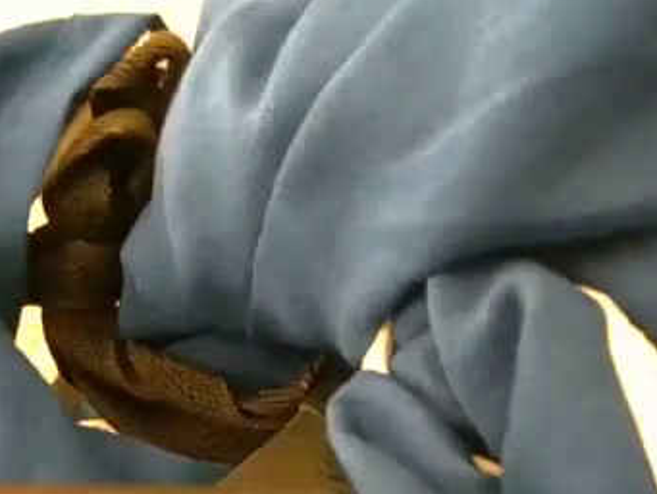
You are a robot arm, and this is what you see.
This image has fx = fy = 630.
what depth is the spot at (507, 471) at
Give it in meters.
0.060

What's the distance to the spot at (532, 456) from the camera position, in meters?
0.059

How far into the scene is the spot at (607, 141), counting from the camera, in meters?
0.071

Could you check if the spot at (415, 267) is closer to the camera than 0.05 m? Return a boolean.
false

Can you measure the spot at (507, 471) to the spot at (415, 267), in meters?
0.029

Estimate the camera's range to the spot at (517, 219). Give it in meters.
0.073

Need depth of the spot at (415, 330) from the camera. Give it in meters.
0.081

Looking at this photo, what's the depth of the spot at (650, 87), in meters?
0.070

